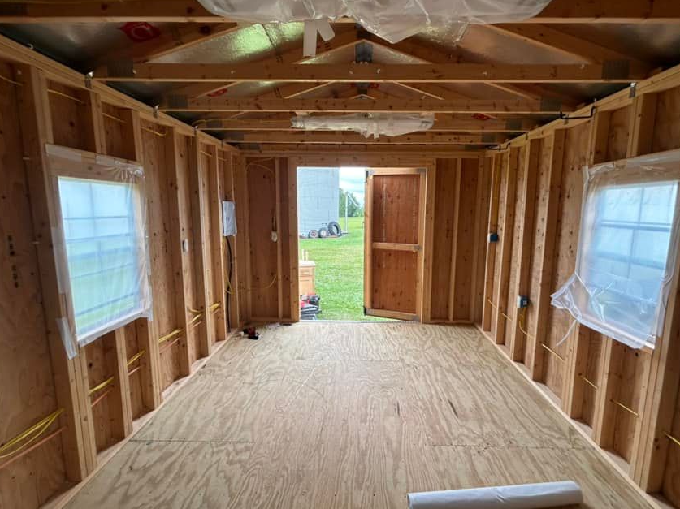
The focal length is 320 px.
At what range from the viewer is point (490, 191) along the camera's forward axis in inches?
166

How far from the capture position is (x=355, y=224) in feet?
54.1

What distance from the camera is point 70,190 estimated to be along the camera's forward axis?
6.06 ft

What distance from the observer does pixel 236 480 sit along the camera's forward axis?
6.50 ft

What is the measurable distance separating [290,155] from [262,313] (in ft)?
7.49

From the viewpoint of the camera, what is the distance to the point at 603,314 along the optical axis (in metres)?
2.06

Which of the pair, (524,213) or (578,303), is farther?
(524,213)

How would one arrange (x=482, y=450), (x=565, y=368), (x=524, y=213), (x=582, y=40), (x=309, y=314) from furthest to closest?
(x=309, y=314)
(x=524, y=213)
(x=565, y=368)
(x=482, y=450)
(x=582, y=40)

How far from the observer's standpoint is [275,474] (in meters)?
2.00

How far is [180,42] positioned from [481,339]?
4.17 metres

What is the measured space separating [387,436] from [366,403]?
40 cm

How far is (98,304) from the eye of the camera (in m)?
2.04

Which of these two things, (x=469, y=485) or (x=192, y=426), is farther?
(x=192, y=426)

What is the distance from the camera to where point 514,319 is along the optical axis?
3406 mm

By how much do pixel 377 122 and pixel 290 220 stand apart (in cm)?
217

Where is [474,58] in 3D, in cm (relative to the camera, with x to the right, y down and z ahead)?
(101, -146, 232)

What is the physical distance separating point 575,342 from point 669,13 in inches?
81.6

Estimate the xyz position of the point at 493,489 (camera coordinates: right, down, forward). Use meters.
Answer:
(0.85, 1.29, 1.76)

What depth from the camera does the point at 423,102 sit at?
2408 millimetres

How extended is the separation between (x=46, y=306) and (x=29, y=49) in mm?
1283

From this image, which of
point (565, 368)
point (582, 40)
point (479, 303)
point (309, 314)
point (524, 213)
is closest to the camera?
point (582, 40)

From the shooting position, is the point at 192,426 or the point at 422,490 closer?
the point at 422,490

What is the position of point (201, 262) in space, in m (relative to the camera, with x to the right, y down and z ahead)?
(-1.40, 0.08, 3.36)
